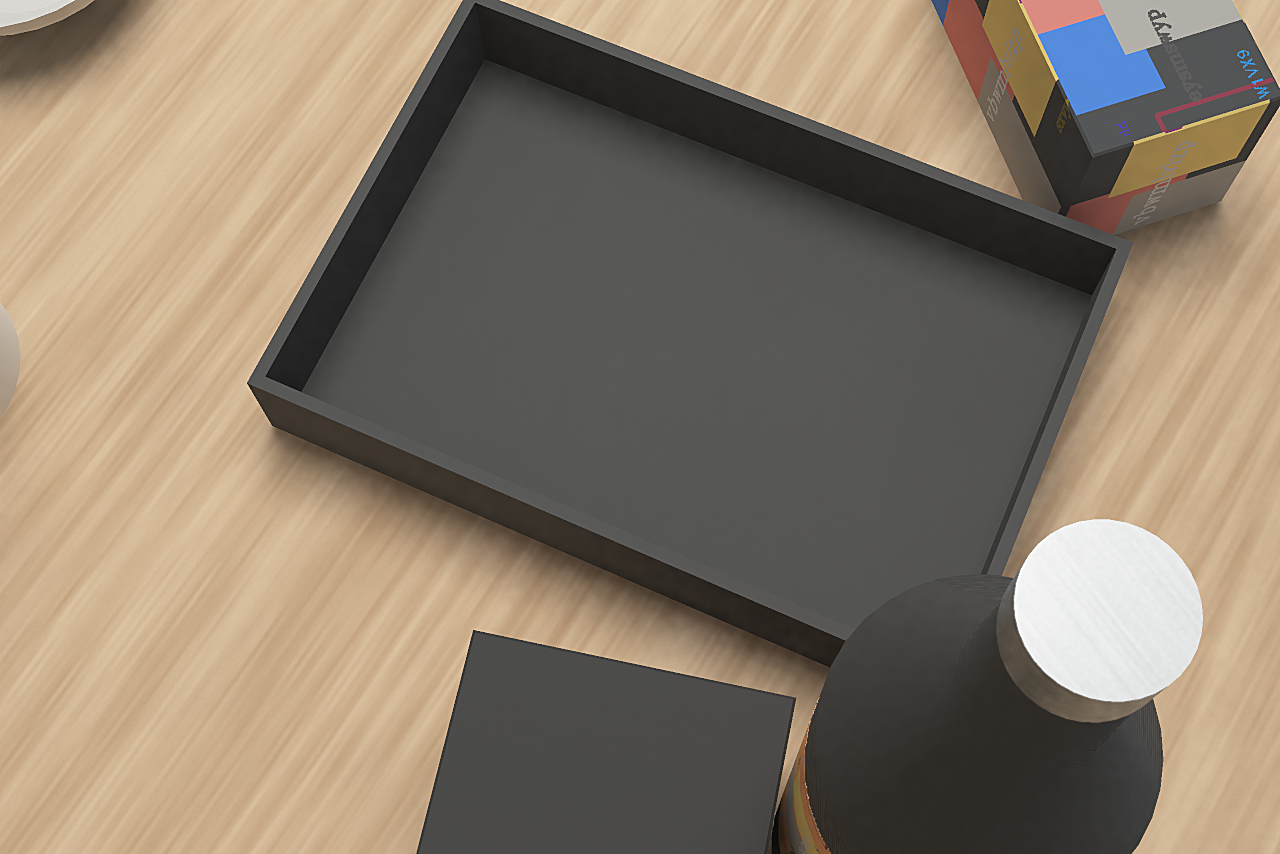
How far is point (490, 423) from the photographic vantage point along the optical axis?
62.0 centimetres

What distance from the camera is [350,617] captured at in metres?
0.600

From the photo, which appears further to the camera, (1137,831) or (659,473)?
(659,473)

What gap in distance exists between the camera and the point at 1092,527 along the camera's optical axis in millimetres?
294

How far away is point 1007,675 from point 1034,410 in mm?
324

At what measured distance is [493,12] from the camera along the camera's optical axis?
0.636m

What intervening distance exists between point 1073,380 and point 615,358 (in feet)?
0.510

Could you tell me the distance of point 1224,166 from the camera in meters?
0.618

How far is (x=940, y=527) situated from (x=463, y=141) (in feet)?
0.727

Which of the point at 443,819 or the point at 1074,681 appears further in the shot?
the point at 443,819

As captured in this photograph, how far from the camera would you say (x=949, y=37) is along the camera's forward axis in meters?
0.672

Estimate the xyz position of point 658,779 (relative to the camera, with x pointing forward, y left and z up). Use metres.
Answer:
(0.485, -0.005, -0.095)

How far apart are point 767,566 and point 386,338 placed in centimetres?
15.5

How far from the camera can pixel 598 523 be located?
0.568 meters

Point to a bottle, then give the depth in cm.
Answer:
(1001, 708), 31.8 cm

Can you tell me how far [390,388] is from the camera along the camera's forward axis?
0.625 metres

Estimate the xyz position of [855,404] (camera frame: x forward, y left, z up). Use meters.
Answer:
(0.620, -0.074, 0.008)

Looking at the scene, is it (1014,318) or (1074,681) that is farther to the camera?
(1014,318)
